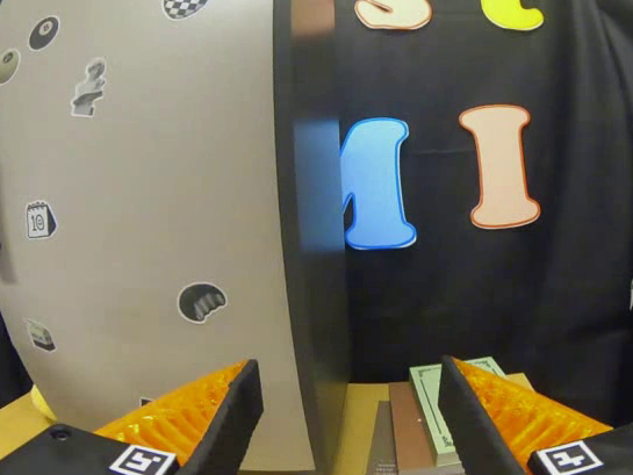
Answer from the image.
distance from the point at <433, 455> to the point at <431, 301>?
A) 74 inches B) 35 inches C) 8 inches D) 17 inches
D
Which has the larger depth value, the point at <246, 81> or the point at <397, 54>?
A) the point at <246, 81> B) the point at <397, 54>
B
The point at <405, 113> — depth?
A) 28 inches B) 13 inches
A
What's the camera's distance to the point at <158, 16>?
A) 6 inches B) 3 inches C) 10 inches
C
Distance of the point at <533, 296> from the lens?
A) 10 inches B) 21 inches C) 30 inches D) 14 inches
C
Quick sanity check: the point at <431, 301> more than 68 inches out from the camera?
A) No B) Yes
A
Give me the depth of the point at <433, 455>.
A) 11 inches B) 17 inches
B
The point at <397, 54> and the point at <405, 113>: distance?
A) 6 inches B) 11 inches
A
